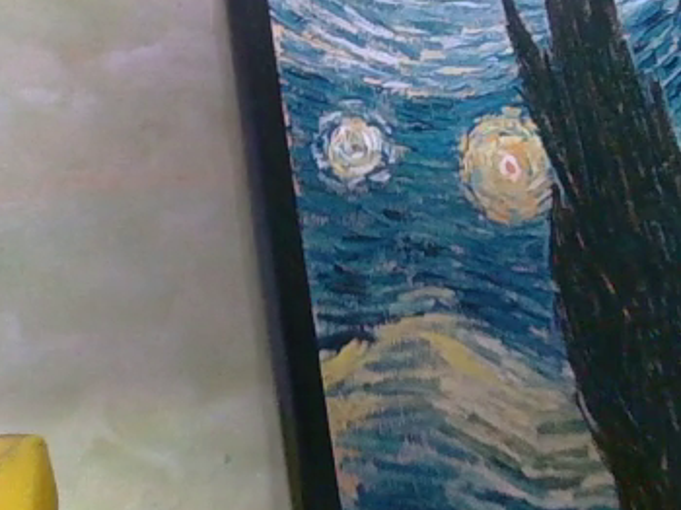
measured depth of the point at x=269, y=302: 0.179 m
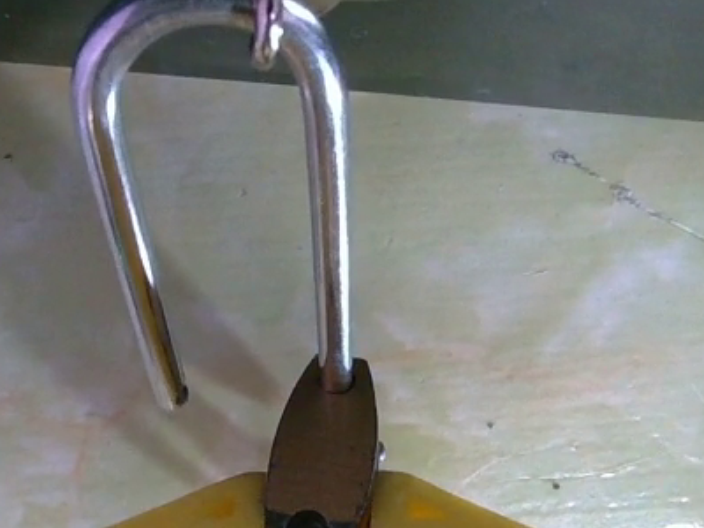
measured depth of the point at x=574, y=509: 0.119 m
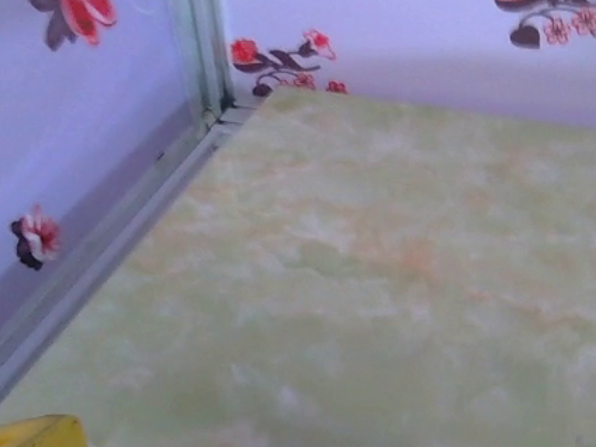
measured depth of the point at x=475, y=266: 0.328 m
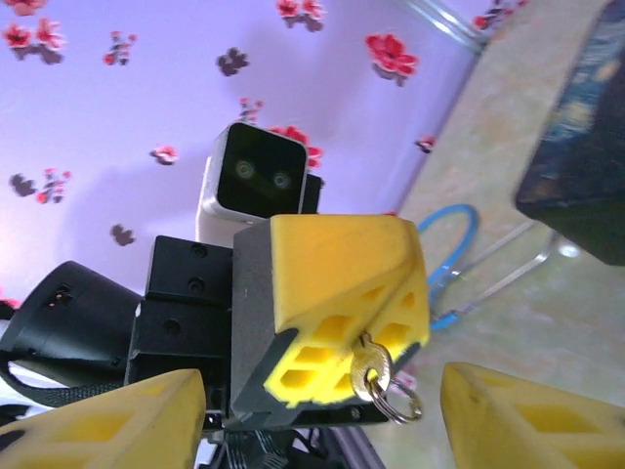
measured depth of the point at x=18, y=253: 0.649 m
